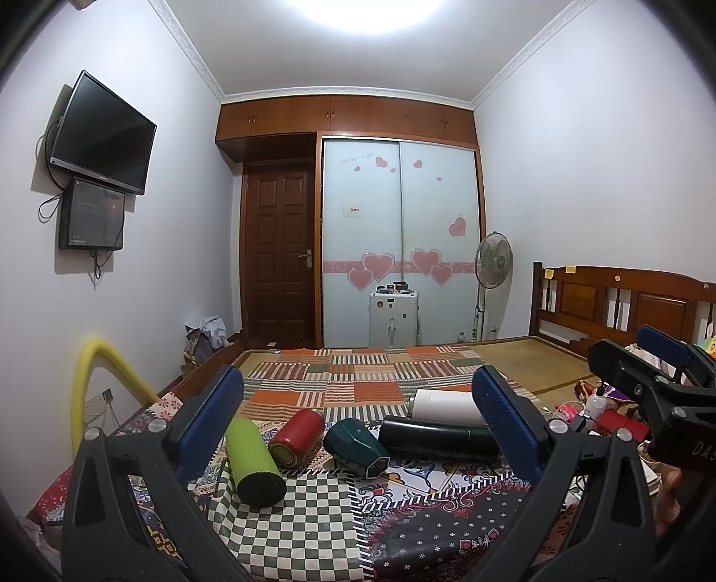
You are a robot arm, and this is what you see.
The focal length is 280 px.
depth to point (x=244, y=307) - 9 ft.
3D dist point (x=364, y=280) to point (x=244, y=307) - 5 ft.
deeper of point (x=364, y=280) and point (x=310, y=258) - Point (x=310, y=258).
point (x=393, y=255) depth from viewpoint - 8 ft.
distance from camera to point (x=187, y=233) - 6 ft.
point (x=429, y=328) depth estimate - 8 ft.
